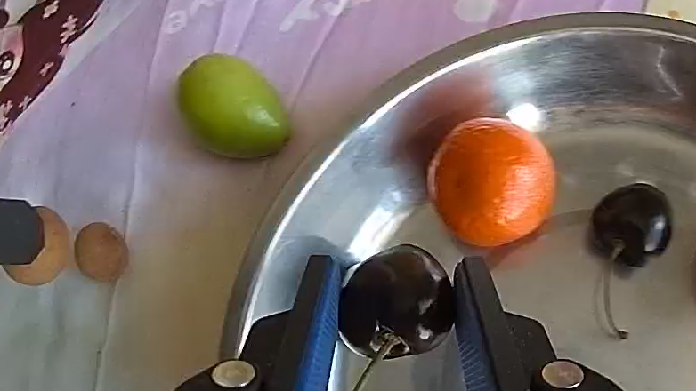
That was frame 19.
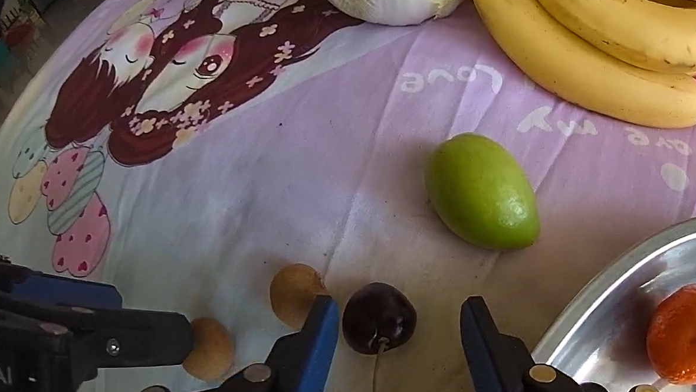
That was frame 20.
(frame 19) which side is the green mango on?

left

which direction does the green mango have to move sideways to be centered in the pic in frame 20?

left

